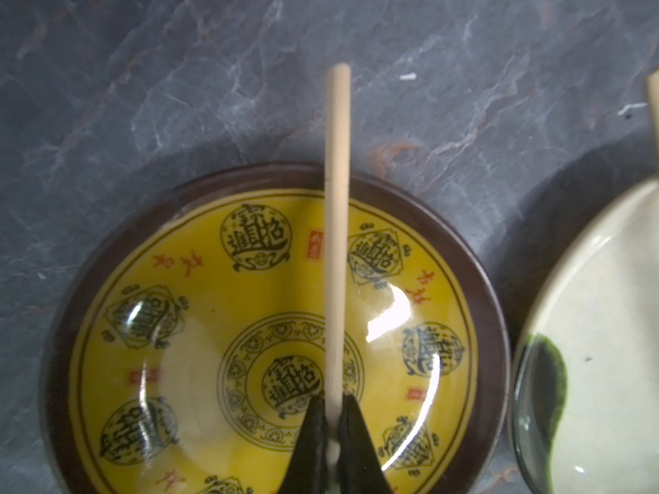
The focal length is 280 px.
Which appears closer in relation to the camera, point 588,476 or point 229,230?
point 229,230

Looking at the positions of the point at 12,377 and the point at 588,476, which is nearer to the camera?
the point at 12,377

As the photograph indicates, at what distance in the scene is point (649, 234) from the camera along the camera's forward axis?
0.107 metres

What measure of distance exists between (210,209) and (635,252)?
160 millimetres

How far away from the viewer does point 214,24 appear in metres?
0.084

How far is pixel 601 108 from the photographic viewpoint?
10.2cm

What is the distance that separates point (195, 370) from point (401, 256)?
8.1cm

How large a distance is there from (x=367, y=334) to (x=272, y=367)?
0.037 metres

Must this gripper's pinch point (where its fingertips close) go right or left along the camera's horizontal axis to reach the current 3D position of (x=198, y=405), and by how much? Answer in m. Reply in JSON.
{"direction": "left", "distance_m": 0.048}

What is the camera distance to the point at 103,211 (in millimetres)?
90

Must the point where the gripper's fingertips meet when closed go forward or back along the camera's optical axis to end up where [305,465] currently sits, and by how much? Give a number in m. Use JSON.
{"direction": "back", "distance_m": 0.032}

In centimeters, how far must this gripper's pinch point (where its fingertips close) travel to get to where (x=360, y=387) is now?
1.7

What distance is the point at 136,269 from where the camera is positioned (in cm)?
8.1

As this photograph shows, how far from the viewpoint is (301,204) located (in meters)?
0.085

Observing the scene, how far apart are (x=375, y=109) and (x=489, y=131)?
4.3cm

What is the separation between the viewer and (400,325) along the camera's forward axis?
104mm

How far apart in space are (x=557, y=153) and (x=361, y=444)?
0.117 m

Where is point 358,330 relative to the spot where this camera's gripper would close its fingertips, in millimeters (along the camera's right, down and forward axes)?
(10, -22, 8)

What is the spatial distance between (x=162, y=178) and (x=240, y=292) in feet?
0.139

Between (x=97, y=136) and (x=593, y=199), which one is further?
(x=593, y=199)

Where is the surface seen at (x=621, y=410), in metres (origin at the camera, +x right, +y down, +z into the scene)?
(0.134, 0.071, 0.125)

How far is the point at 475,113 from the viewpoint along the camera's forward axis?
9.8 cm

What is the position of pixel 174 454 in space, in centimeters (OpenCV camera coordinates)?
(-5.6, 7.1, 10.0)

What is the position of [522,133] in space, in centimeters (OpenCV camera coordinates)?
(7.0, -3.9, 10.1)

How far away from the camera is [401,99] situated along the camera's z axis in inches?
3.69
